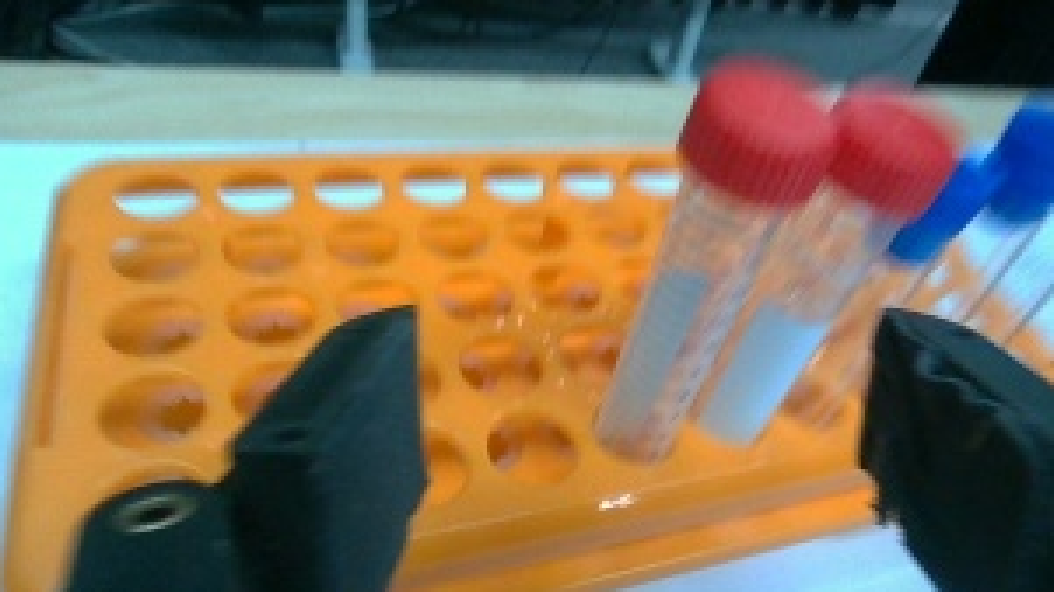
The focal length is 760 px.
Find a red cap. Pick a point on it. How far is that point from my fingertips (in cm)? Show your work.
Where the fingertips would meet: at (639, 388), depth: about 11.4 cm
Red cap: at (758, 141), depth: about 10.0 cm
Forward = object depth - fingertip depth = 10.0 - 11.4 = -1.4 cm
Right of the fingertips: about 1.5 cm
Down from the fingertips: about -3.3 cm
Straight-line distance = sqrt(forward^2 + right^2 + down^2) = sqrt((-1.4)^2 + 1.5^2 + (-3.3)^2) = 3.9 cm
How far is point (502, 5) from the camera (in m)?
1.969
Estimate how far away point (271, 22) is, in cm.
168.4
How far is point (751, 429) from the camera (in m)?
0.160
